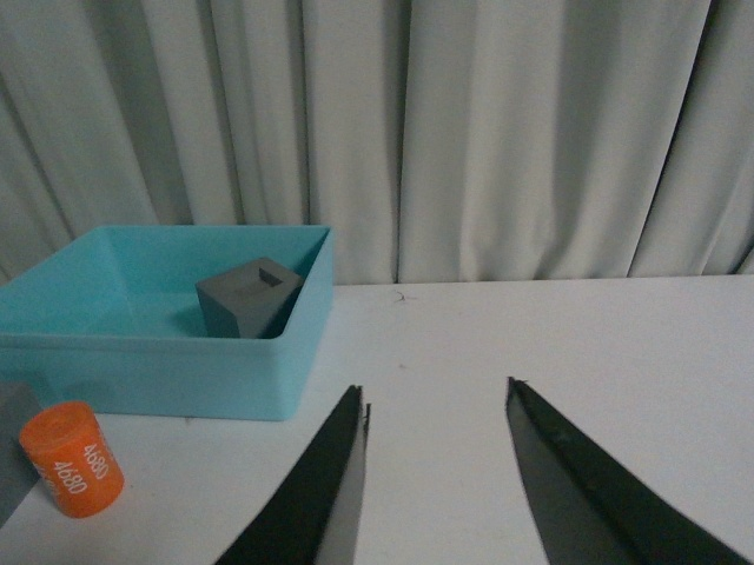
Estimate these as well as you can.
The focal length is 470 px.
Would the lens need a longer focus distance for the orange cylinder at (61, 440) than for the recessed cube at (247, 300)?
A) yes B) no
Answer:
B) no
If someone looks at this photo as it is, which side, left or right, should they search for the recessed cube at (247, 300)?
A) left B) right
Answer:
A) left
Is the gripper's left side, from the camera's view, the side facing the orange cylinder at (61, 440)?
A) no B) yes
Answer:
B) yes
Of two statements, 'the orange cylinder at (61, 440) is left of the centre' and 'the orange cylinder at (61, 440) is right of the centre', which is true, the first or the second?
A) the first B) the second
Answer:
A) the first
